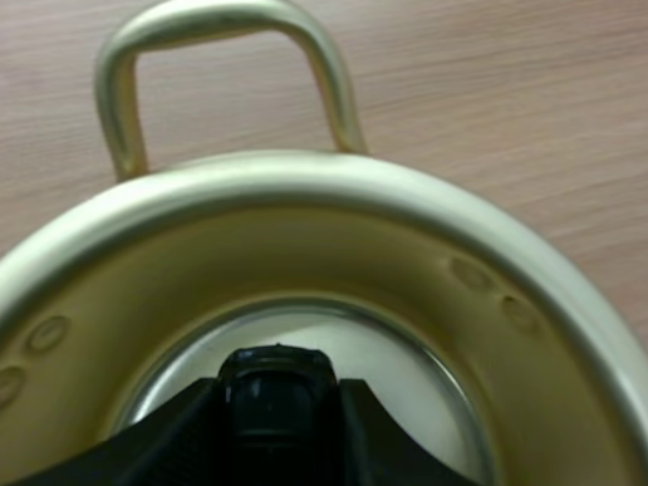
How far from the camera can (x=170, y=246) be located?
0.117 metres

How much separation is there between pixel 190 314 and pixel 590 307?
0.112 metres

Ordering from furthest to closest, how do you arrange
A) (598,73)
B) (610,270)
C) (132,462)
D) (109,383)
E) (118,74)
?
(598,73), (610,270), (109,383), (118,74), (132,462)

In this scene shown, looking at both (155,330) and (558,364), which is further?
(155,330)

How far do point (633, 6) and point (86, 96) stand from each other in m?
0.228

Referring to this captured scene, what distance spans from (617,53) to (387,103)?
0.324ft

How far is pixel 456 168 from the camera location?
0.183m

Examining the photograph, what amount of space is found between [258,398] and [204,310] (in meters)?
0.060

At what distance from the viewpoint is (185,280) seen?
0.445 feet

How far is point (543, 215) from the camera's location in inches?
7.00

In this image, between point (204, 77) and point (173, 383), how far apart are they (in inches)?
4.67

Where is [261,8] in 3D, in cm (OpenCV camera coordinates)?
(-1.2, -4.7, 9.9)

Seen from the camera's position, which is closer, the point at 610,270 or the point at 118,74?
the point at 118,74

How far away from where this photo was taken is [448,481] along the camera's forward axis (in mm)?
64

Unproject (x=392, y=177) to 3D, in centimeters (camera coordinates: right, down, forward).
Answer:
(1.5, -1.5, 11.0)

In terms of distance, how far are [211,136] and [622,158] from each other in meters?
0.158

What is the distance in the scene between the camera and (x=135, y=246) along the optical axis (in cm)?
11.0

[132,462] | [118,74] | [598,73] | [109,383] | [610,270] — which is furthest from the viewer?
[598,73]

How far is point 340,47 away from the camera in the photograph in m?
0.201

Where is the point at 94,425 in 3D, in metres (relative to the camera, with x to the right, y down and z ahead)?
(-0.068, 0.054, 0.142)

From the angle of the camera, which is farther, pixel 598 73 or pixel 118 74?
pixel 598 73

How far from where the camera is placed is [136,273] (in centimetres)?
11.9

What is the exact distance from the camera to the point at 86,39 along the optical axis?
0.202 meters
